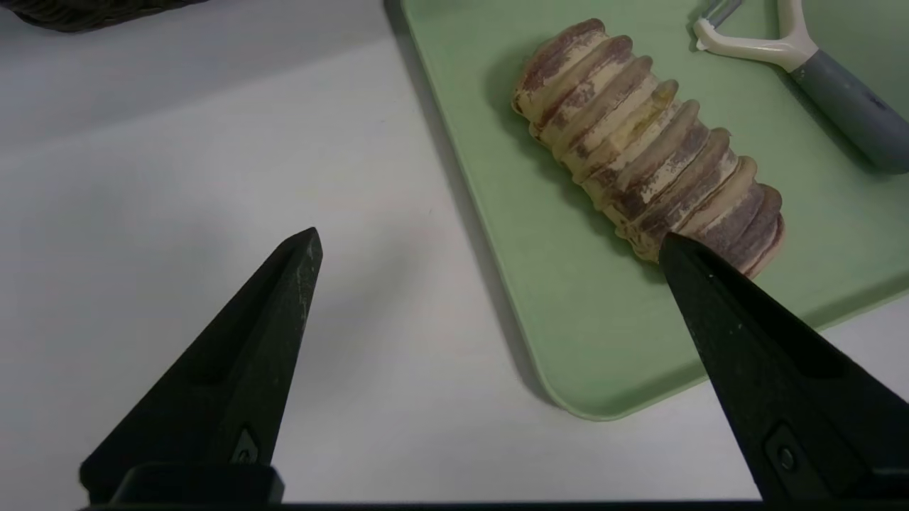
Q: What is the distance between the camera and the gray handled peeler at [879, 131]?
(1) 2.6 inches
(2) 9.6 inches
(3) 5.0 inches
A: (2)
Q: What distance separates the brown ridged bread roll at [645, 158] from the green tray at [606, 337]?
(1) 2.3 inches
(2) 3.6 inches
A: (2)
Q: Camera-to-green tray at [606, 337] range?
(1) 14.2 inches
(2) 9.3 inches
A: (2)
